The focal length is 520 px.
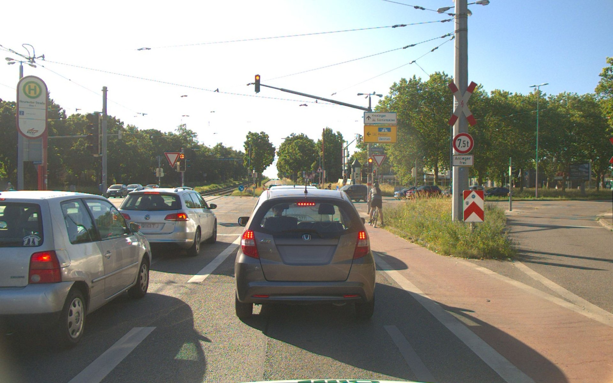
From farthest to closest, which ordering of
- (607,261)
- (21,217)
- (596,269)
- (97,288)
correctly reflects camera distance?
(607,261) → (596,269) → (97,288) → (21,217)

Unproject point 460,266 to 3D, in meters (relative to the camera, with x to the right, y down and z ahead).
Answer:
(3.05, 1.53, 10.52)

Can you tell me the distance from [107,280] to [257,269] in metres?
1.63

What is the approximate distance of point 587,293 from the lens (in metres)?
7.98

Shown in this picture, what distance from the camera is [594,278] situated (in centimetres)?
930

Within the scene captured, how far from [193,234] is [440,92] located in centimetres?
7250

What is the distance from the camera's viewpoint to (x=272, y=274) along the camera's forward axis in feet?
18.7

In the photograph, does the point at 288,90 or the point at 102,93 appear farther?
the point at 288,90

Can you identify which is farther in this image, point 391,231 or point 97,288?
point 391,231

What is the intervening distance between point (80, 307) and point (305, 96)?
23997mm

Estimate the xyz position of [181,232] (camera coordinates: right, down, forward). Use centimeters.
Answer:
(-274, 89, 1089)

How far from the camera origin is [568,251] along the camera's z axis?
1329cm

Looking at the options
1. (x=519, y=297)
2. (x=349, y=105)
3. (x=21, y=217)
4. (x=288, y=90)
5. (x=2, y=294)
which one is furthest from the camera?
(x=288, y=90)

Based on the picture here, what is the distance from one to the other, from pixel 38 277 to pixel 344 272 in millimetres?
2994

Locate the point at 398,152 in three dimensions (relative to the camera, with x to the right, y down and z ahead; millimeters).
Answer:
(13090, -5161, 77594)

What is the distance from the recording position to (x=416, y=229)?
15697 millimetres

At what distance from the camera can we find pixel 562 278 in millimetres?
9175

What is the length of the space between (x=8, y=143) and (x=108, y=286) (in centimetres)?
6844

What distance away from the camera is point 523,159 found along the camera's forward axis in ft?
257

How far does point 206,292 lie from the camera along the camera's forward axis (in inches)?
298

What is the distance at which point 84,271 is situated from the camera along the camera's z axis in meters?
4.93

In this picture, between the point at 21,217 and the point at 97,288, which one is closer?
the point at 21,217

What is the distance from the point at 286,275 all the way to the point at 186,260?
5892 millimetres
